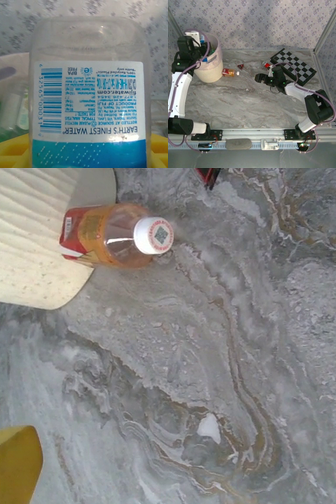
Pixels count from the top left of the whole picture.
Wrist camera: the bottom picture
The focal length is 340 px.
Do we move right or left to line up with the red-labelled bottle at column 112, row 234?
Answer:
Left.
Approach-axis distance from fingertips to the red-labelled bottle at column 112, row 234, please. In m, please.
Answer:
0.218 metres.
